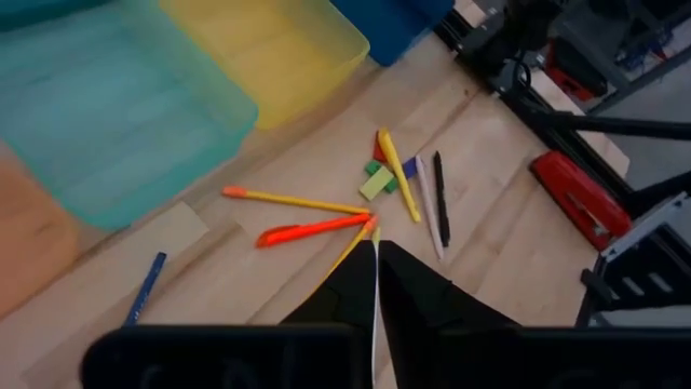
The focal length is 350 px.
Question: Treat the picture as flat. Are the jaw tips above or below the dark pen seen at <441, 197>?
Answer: Below

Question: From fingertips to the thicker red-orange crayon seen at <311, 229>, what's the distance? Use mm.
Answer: 286 millimeters

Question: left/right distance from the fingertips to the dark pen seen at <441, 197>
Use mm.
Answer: Right: 118 millimeters

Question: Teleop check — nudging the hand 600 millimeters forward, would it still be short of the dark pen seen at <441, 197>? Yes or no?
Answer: No

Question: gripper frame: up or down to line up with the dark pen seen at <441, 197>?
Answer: Down

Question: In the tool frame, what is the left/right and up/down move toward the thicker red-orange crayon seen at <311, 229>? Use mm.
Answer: Left: 52 millimeters, down: 111 millimeters

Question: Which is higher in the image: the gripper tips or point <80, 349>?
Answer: The gripper tips

